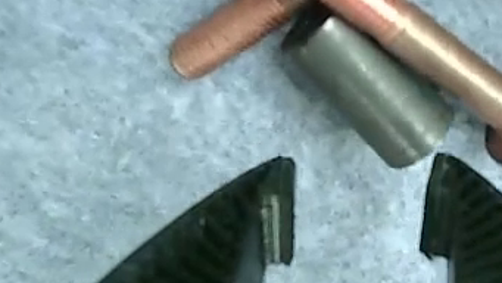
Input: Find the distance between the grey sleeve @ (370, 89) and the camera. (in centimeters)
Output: The estimated depth of the grey sleeve @ (370, 89) from the camera is 12.3 cm.
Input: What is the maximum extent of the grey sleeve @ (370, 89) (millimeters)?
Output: In real life, the grey sleeve @ (370, 89) is about 37 mm long.
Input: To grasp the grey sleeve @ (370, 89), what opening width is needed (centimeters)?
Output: The grey sleeve @ (370, 89) is roughly 1.4 cm across.
